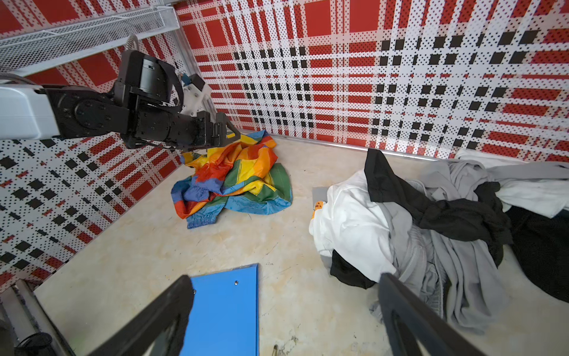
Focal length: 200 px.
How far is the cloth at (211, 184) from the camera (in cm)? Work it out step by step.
True size: about 33.4 cm
Endpoints: (171, 195), (283, 167)
Size in the image = sqrt((283 - 171)^2 + (195 - 167)^2) = 115 px
Depth = focal length * true size / size in the image = 200 * 33.4 / 115 = 58.1 cm
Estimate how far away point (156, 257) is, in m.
0.492
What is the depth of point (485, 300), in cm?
29.1
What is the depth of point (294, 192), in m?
0.567
